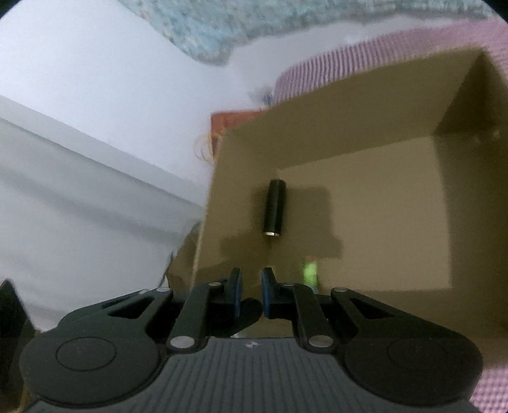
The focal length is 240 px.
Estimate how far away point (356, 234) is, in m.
0.237
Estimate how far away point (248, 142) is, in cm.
29.6
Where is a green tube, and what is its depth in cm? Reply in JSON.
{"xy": [310, 270], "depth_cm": 25.9}
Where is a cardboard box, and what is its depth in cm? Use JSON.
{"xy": [365, 89], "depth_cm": 18.4}
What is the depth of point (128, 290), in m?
1.049
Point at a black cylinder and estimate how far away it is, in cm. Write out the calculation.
Position in the image: (275, 207)
Opposite edges: (272, 236), (278, 179)
Size in the image = sqrt((278 - 272)^2 + (236 - 179)^2) = 57 px
Actual size: about 7.8 cm
Depth = focal length * actual size / size in the image = 240 * 7.8 / 57 = 32.8 cm
